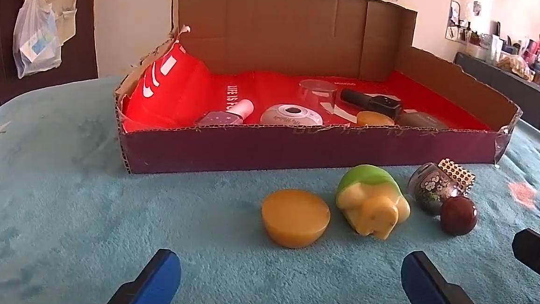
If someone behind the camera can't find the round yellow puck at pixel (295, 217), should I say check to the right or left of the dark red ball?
Left.
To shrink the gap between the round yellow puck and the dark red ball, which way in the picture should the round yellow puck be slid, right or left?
Right.
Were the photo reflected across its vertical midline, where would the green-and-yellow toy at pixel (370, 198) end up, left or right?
Left.
